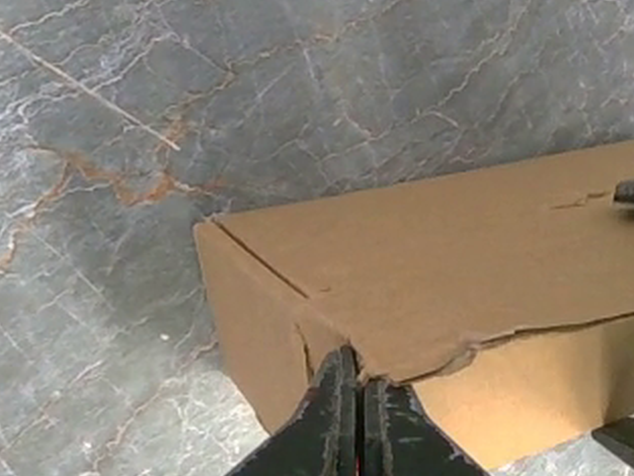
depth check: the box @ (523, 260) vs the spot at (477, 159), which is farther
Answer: spot at (477, 159)
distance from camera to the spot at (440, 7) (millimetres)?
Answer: 267
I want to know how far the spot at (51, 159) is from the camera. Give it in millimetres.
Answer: 228
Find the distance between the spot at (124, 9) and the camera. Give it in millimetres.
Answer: 230
